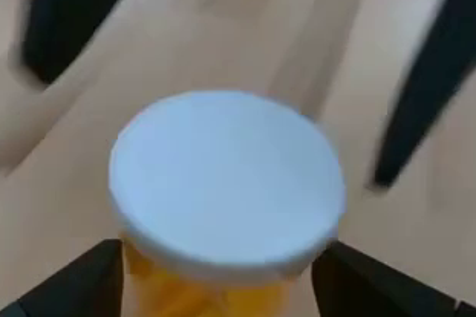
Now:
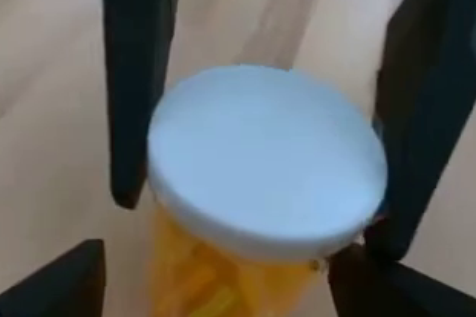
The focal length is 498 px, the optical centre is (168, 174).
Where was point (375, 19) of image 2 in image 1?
out of view
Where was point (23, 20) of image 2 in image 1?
hidden
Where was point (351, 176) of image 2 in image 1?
moved
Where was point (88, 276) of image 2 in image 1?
on the gripper
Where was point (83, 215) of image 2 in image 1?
hidden
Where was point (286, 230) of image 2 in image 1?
moved
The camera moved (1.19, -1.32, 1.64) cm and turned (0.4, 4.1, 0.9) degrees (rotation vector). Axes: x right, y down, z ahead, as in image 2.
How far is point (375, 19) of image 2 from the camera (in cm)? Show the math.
Match in image 1: out of view, so can't triangulate
Depth by eye ~ 25.3 cm
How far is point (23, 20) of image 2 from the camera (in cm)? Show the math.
Match in image 1: hidden, so can't triangulate
Depth by eye ~ 22.9 cm
